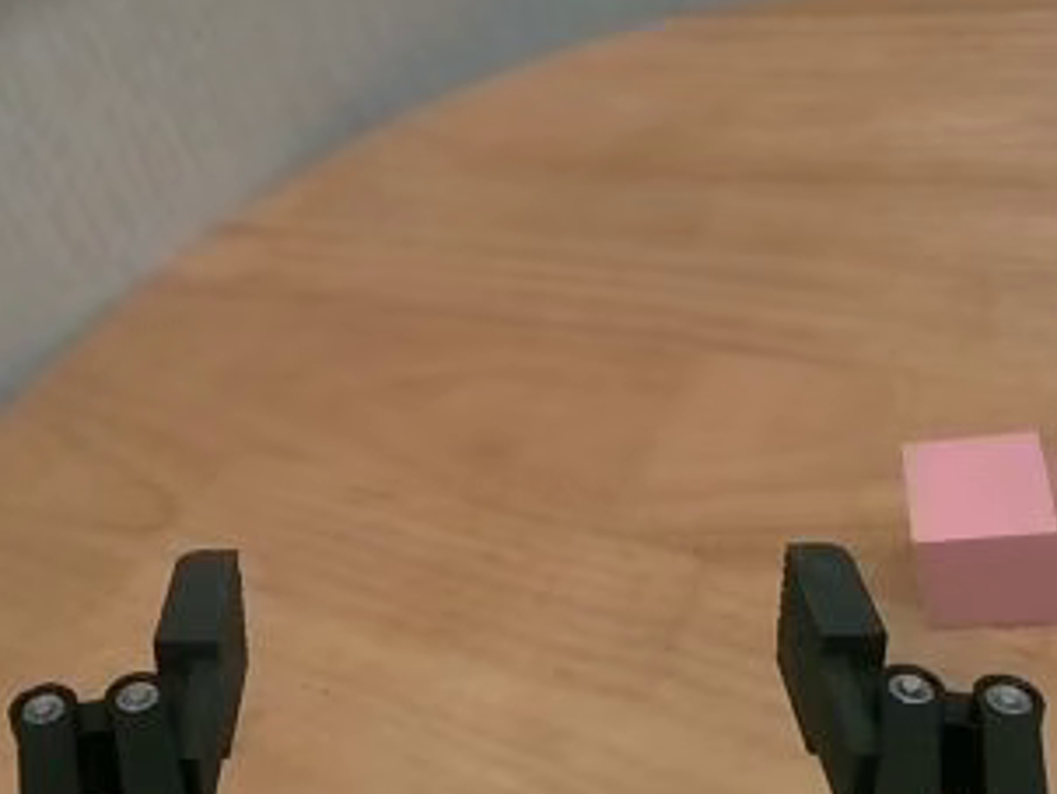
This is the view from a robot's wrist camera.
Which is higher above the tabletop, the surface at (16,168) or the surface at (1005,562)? surface at (16,168)
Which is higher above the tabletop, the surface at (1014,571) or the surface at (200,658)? surface at (200,658)
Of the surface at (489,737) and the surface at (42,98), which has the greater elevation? surface at (42,98)
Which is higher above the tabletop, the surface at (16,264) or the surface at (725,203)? surface at (16,264)
